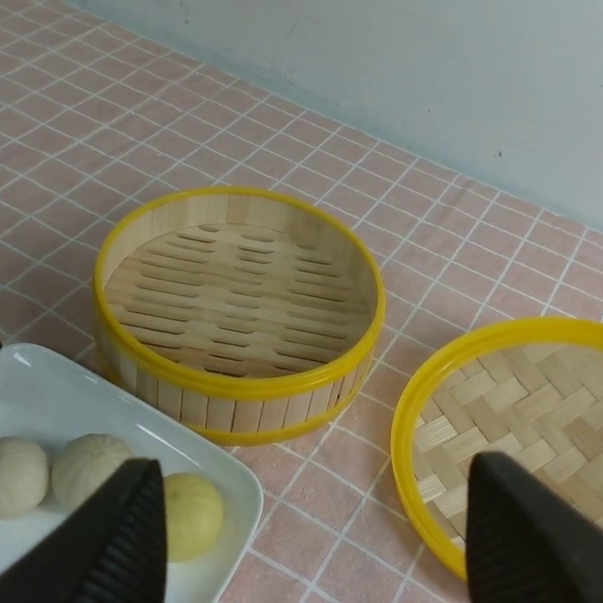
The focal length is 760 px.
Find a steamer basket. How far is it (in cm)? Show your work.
Pixel: (239, 296)
Edges: (109, 233), (362, 381)
Size in pixels = √((362 − 109)² + (381 − 233)²) = 293 px
Actual size ≈ 23.0 cm
Distance from the camera = focal length × actual size / size in pixels = 760 × 23.0 / 293 = 59.7 cm
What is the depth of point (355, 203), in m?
0.78
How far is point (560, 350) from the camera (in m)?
0.59
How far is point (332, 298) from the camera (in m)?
0.63
